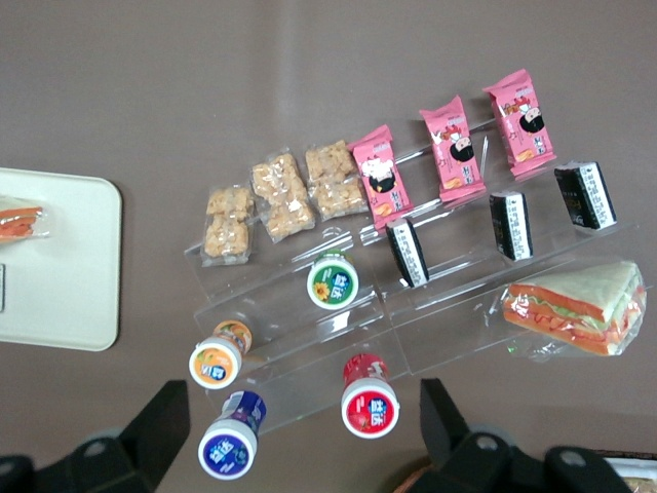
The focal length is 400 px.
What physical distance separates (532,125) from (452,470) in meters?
0.510

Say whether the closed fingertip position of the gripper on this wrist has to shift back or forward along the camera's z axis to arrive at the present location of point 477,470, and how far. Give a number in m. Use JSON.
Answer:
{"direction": "back", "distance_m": 0.070}

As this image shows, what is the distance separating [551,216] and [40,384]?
2.731 ft

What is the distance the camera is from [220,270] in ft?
1.964

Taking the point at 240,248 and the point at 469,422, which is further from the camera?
the point at 469,422

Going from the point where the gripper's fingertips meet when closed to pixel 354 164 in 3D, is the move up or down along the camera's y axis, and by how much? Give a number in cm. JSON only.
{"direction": "up", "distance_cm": 16.6}

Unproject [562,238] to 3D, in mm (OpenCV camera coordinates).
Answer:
(333, -12, 571)

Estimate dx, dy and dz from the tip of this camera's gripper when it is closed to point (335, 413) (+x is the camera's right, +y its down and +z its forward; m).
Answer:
(0.013, 0.209, 0.466)

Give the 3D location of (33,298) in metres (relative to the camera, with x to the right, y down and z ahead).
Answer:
(-0.466, 0.080, 0.609)

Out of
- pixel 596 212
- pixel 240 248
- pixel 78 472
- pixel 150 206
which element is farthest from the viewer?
pixel 150 206

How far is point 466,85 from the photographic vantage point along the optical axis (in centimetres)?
55.4

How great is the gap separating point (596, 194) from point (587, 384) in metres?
0.337

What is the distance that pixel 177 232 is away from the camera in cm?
59.4

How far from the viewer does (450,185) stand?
50.9cm

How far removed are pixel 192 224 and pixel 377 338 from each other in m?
0.327

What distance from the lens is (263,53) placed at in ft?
1.826

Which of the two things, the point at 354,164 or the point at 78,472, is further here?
the point at 354,164

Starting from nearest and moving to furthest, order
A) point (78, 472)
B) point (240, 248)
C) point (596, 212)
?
point (78, 472) < point (596, 212) < point (240, 248)

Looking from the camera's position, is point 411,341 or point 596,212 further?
point 411,341

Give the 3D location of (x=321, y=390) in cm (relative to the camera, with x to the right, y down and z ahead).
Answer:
(-1.7, 22.2, 61.0)

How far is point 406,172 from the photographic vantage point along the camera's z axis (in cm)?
57.2

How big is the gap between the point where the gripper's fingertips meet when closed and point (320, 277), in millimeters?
270

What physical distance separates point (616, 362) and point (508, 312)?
313 mm

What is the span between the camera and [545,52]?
21.45 inches

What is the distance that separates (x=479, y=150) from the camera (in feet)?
1.839

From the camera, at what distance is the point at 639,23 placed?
537 mm

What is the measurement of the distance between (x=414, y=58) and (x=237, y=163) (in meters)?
0.292
